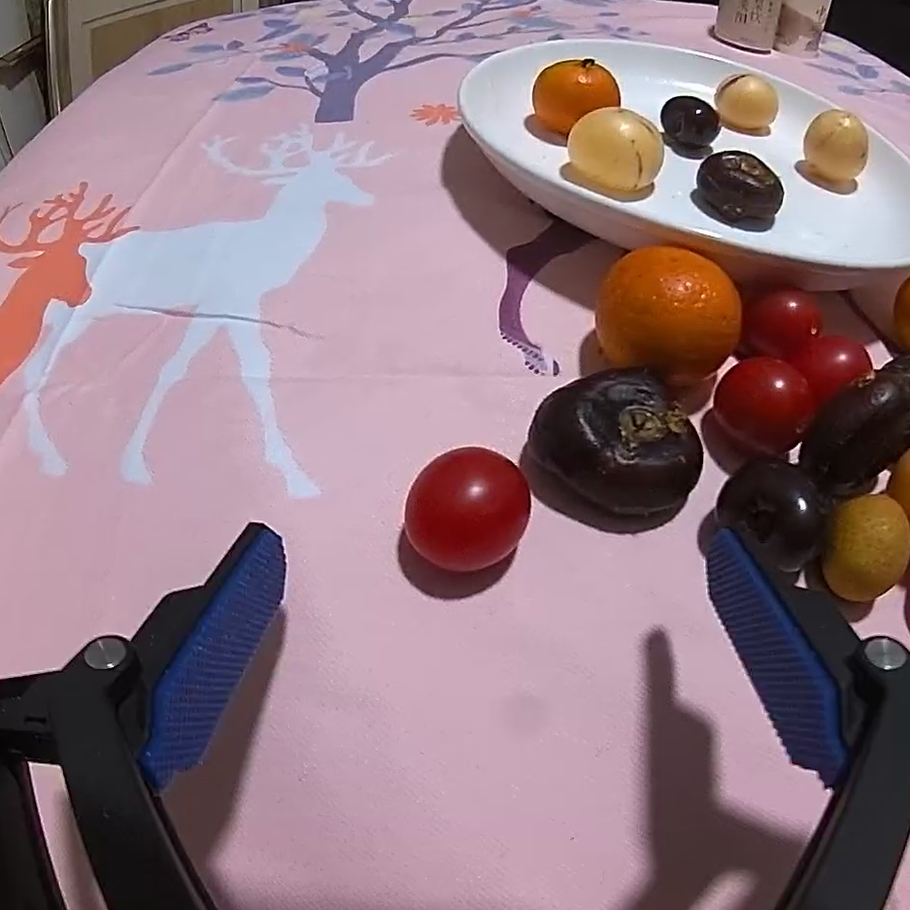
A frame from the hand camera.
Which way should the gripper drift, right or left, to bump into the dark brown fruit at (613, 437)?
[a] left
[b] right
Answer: b
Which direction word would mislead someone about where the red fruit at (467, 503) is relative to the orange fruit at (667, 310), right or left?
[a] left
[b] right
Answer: b
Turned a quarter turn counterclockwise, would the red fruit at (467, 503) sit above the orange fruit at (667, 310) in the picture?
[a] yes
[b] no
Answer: b
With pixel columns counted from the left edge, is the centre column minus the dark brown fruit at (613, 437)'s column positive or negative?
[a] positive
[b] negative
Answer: b
